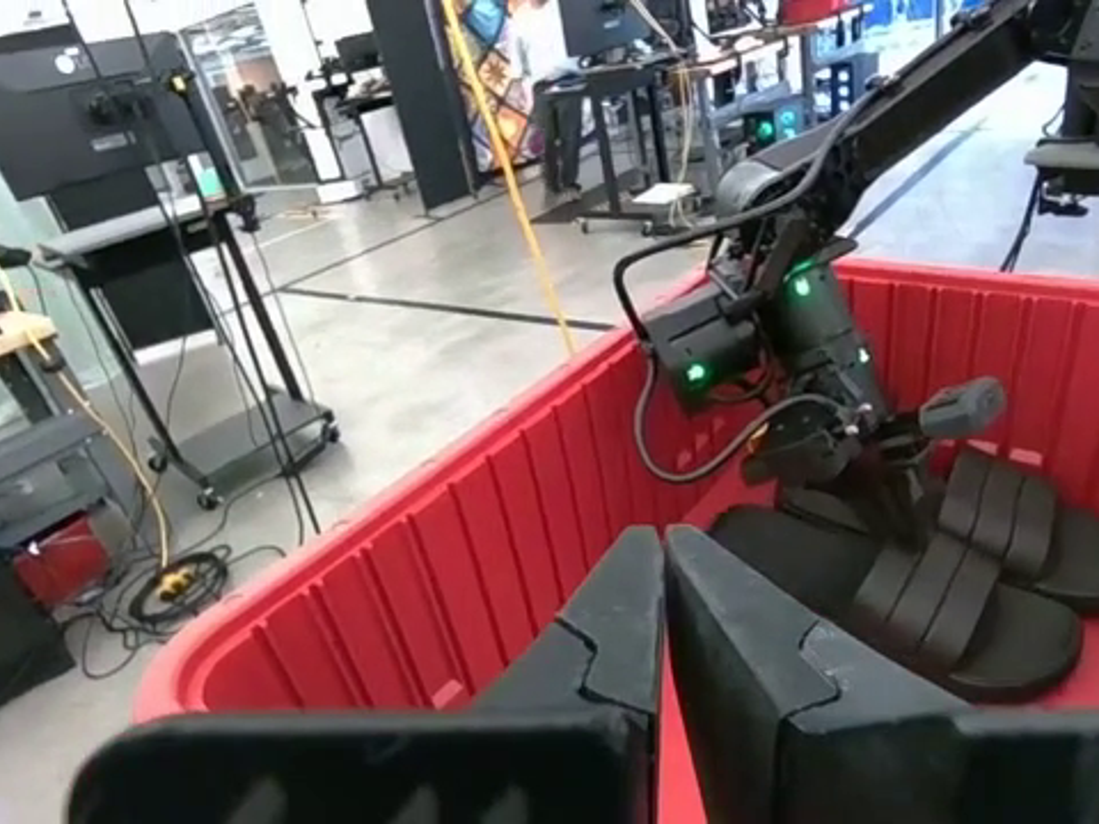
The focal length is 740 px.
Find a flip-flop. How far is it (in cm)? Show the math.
Location: (971, 630)
Edges: (789, 515), (1059, 682)
Apparent size = √((1059 - 789)² + (682 - 515)²) = 317 px
True size ≈ 21.3 cm
Depth = focal length · true size / apparent size = 740 · 21.3 / 317 = 49.7 cm
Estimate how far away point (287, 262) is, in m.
5.610
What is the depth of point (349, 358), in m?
3.658
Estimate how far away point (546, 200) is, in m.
5.756
